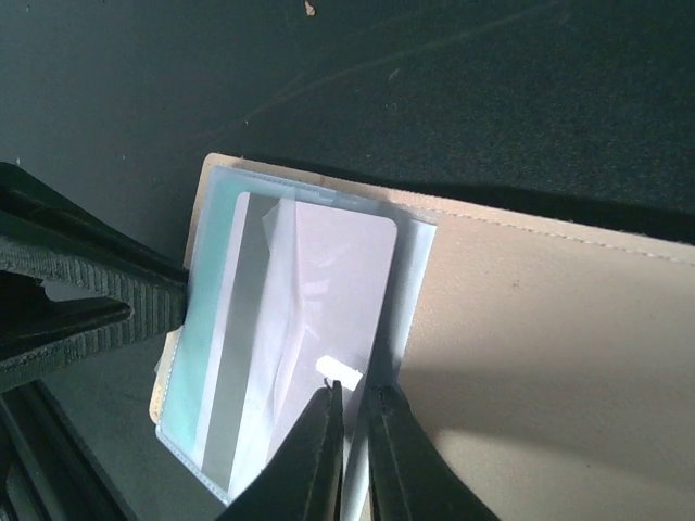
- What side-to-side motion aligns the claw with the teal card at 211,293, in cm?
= left: 4
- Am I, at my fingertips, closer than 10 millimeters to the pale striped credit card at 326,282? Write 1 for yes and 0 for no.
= 0
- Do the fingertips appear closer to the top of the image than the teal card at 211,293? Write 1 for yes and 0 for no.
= 0
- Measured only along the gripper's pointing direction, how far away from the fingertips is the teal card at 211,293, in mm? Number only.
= 42
